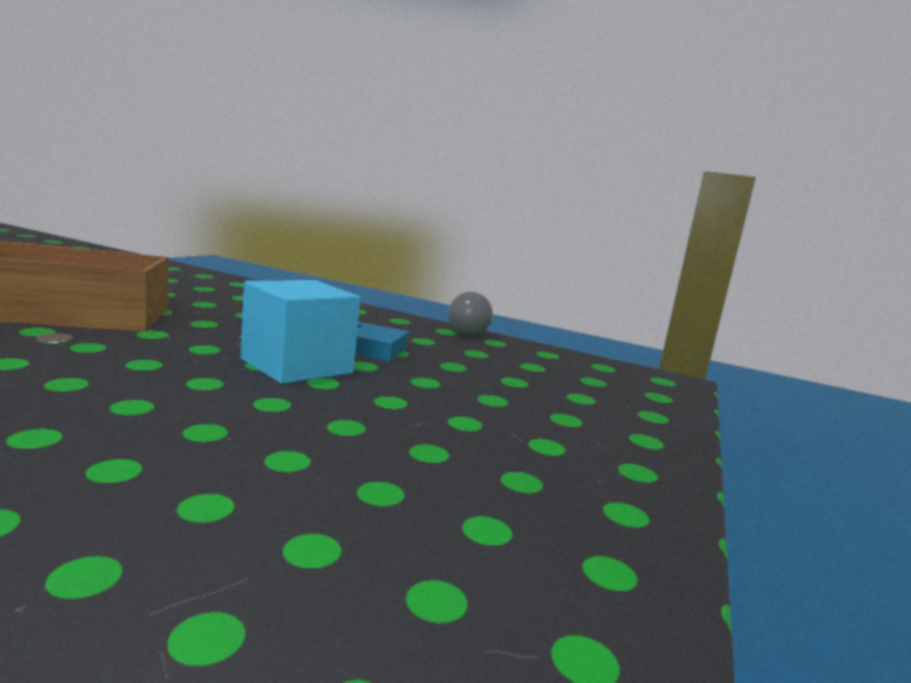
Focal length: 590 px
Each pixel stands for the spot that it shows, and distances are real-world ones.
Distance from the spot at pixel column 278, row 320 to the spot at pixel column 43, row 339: 16.4 cm
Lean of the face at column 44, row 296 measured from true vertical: 0 degrees
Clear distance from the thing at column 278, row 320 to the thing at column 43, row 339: 11.2 cm
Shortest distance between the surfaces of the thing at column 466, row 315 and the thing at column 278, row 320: 14.9 cm
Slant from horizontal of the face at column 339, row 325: 90 degrees
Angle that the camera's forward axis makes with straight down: 76 degrees
